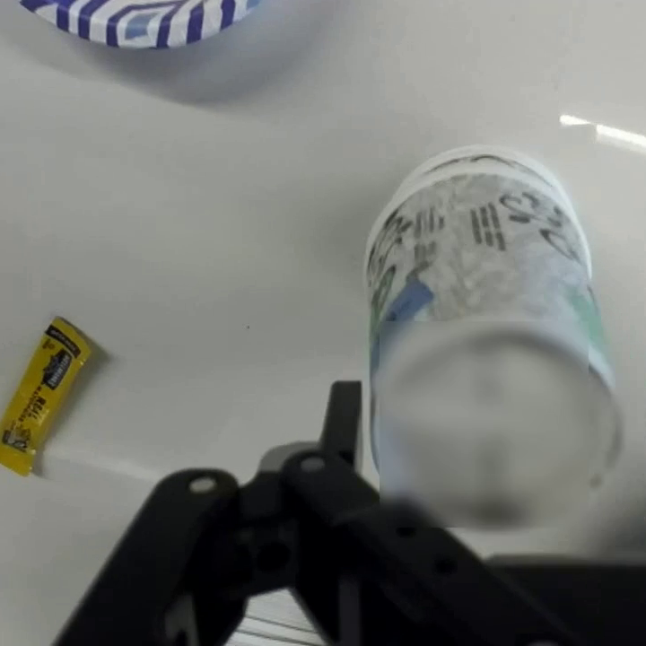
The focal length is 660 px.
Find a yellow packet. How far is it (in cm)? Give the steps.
Pixel: (40, 394)
Opposite edges: (19, 385), (63, 408)
Span in the image = sqrt((63 - 19)**2 + (408 - 385)**2) = 50 px
True span ~ 2.7 cm
Depth = focal length * true span / span in the image = 660 * 2.7 / 50 = 35.6 cm
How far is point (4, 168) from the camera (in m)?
0.315
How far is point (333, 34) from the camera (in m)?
0.274
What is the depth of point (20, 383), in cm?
36.0
